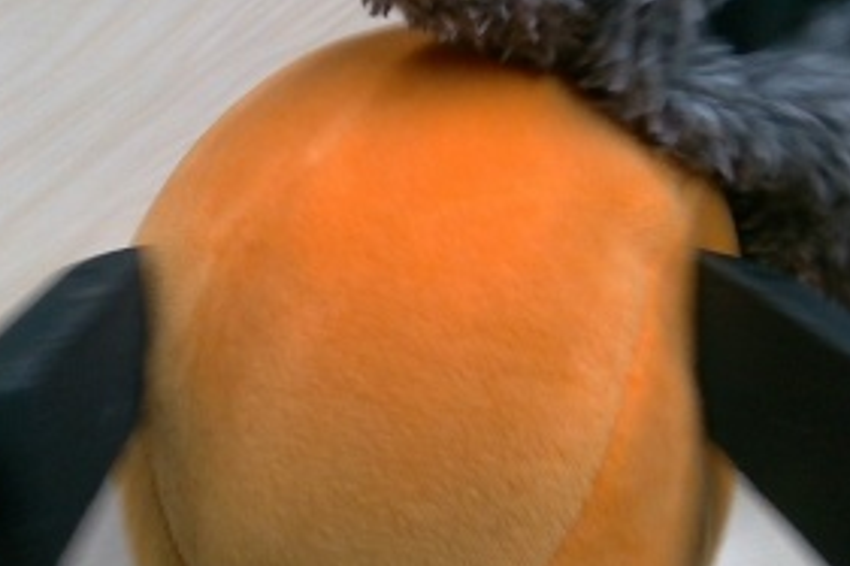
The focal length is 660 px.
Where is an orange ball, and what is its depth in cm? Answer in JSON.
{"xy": [409, 331], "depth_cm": 7.5}
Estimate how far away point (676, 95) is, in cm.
8.7
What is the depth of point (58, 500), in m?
0.066
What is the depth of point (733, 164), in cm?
8.5
